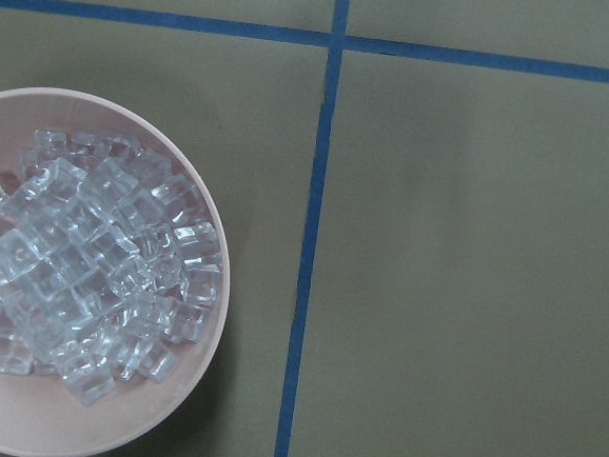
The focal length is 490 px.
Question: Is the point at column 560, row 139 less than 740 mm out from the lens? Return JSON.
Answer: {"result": true}

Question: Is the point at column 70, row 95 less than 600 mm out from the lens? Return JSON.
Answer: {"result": true}

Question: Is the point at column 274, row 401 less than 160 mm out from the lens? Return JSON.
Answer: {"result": false}

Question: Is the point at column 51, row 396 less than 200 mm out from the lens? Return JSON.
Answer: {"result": false}

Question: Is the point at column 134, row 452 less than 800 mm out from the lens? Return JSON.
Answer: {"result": true}

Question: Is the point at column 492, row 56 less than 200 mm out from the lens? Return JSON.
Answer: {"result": false}

